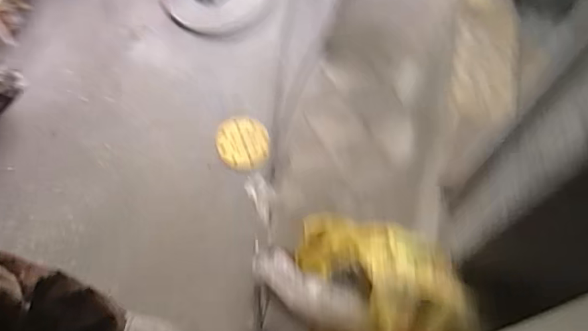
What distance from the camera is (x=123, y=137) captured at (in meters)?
1.315

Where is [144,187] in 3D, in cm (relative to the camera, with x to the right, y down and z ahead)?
(-39.8, 5.9, 125.6)

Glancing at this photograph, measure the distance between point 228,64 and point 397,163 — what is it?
625 mm

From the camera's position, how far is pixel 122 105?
1346mm

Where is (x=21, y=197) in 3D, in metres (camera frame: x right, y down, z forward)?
(-0.707, 0.083, 1.194)

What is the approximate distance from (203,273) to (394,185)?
48.4 cm

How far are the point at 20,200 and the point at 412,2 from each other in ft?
3.689

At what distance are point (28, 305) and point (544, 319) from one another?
28.11 inches

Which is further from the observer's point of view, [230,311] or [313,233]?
[230,311]

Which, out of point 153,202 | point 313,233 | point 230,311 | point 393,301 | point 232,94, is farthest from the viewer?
point 232,94

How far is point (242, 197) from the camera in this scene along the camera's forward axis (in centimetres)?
123.5

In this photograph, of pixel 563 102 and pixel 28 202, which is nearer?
pixel 563 102

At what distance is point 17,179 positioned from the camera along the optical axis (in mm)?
1218

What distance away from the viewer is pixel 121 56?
55.12 inches

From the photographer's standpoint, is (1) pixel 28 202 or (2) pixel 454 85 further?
(1) pixel 28 202

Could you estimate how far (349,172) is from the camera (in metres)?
1.053

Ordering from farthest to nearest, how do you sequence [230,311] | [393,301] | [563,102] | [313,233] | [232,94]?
[232,94] → [230,311] → [313,233] → [393,301] → [563,102]

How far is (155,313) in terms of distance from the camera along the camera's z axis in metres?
1.072

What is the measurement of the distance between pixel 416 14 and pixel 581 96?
0.826m

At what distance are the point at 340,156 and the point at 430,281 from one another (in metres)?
0.402

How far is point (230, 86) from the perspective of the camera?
4.518ft

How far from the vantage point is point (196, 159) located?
129.2 centimetres

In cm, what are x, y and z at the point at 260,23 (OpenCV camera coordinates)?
(-10.5, -43.0, 144.4)
